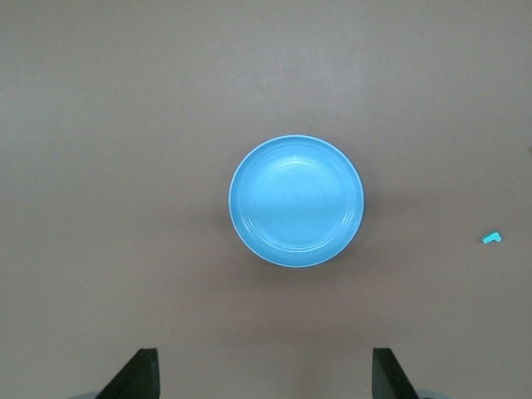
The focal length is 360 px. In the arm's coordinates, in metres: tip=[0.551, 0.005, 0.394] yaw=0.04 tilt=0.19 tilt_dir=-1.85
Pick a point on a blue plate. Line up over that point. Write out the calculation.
Blue plate: at (296, 196)
Going straight down, the gripper lands at: (297, 191)
Error right in the picture ≈ -0.002 m
Error up in the picture ≈ -0.008 m
Picture right, in the arm's axes = (cos(yaw), sin(yaw)) = (cos(0.04), sin(0.04)) = (0.999, 0.040)
Picture up, in the arm's axes = (-sin(yaw), cos(yaw)) = (-0.040, 0.999)
Move = error right × picture right + error up × picture up = -0.002 × (0.999, 0.040) + (-0.008) × (-0.040, 0.999) = (-0.002, -0.008) m
Target = tip + move = (0.551, 0.005) + (-0.002, -0.008) = (0.549, -0.003) m
Length of the move = √((-0.002)² + (-0.008)²) = 0.008 m
Already lined up (within 0.02 m)? 0.008 < 0.02, so yes
